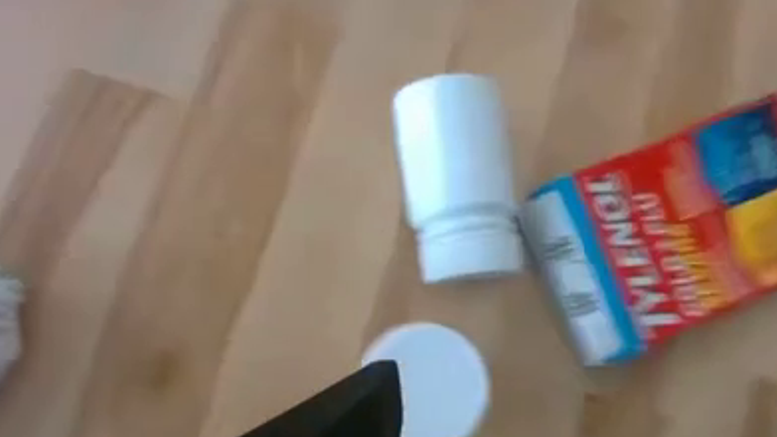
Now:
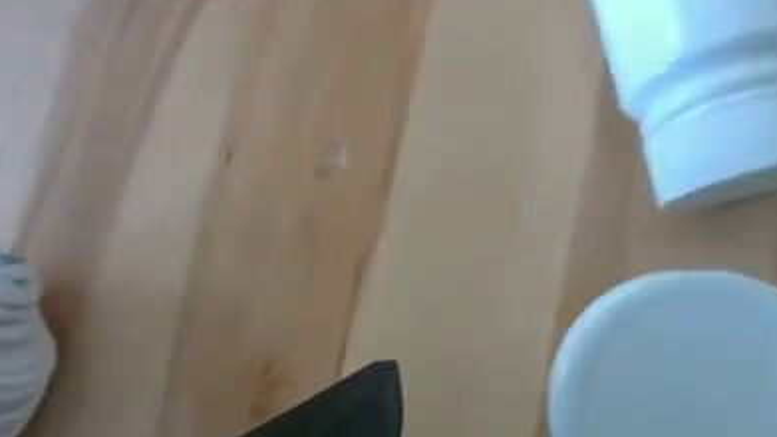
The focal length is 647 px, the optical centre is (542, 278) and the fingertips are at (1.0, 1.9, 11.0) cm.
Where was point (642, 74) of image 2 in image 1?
[425, 212]
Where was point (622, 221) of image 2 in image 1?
[406, 287]
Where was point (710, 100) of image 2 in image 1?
[459, 232]
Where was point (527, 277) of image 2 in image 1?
[347, 314]
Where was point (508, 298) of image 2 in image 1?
[334, 325]
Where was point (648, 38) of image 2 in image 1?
[429, 194]
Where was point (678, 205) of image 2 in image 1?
[438, 283]
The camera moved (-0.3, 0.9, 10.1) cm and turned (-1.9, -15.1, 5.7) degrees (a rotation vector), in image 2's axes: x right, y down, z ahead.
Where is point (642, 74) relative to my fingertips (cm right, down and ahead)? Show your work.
Same point in image 1: (425, 212)
Lens distortion: small
Corrected for the turn = (425, 212) rotated by (1.9, 15.1, -5.7) degrees = (590, 195)
Parallax in y = 195 - 74 = 121 px
Pixels from centre = 195 - 278 = -83 px
Depth = (focal length * move down - pixels from centre * move ahead) / parallax = (647 * 0.9 - (-83) * 10.1) / 121 = (582.3 - (-838.3)) / 121 = 1420.6 / 121 = 11.7 cm
Right of the camera = (x - centre x) * depth / focal length = (642 - 542) * 11.7 / 647 = 1.8 cm
Down from the camera = (y - centre y) * depth / focal length = (74 - 278) * 11.7 / 647 = -3.7 cm
Offset = (right, down, depth) - fingertips = (1.8, -3.7, 11.7) - (1.0, 1.9, 11.0) = (0.8, -5.6, 0.7) cm
If I closed now, would that point be between the fingertips? no
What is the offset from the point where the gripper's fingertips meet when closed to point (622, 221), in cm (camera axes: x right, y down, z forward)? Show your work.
Same point in image 1: (406, 287)
Lens distortion: small
Corrected for the turn = (406, 287) rotated by (1.9, 15.1, -5.7) degrees = (579, 270)
Parallax in y = 270 - 221 = 49 px
Pixels from centre = 270 - 278 = -8 px
Depth = (focal length * move down - pixels from centre * move ahead) / parallax = (647 * 0.9 - (-8) * 10.1) / 49 = (582.3 - (-80.8)) / 49 = 663.1 / 49 = 13.5 cm
Right of the camera = (x - centre x) * depth / focal length = (622 - 542) * 13.5 / 647 = 1.7 cm
Down from the camera = (y - centre y) * depth / focal length = (221 - 278) * 13.5 / 647 = -1.2 cm
Offset = (right, down, depth) - fingertips = (1.7, -1.2, 13.5) - (1.0, 1.9, 11.0) = (0.7, -3.1, 2.5) cm
If I closed now, would that point be between the fingertips? no
